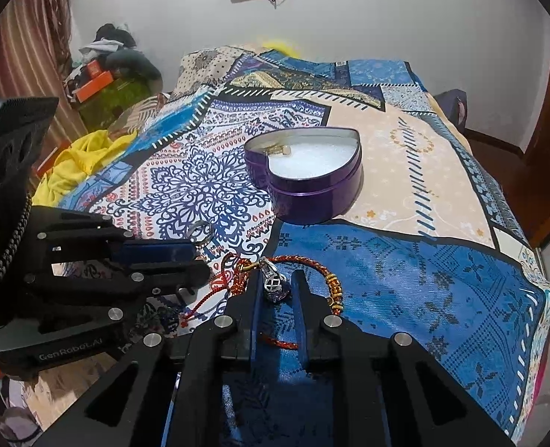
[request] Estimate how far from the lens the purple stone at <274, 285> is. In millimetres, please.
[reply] It's roughly 119 mm from the lens.
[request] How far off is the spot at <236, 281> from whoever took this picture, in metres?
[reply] About 0.132 m from the camera.
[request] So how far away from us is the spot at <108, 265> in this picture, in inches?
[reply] Somewhere near 5.0 in.
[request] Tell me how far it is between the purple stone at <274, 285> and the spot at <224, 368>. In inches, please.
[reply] Close to 2.3 in.
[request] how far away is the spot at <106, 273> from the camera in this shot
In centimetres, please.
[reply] Around 12.4 cm.
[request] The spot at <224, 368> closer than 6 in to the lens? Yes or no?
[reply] yes
